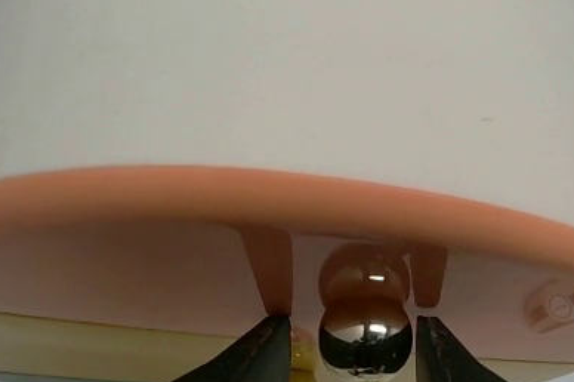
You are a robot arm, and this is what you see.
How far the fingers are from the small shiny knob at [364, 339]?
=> 1.1cm
